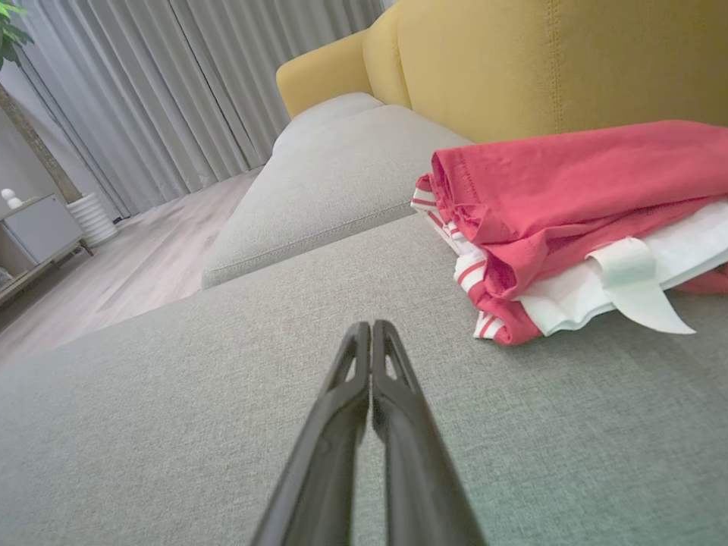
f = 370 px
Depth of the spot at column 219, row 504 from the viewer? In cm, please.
17.0 cm
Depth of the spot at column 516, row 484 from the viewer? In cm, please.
13.9 cm
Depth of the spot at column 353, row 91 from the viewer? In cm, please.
257.2 cm
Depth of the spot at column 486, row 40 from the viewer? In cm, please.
61.5 cm
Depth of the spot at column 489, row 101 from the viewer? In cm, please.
65.9 cm
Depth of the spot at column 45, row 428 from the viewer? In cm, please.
27.4 cm
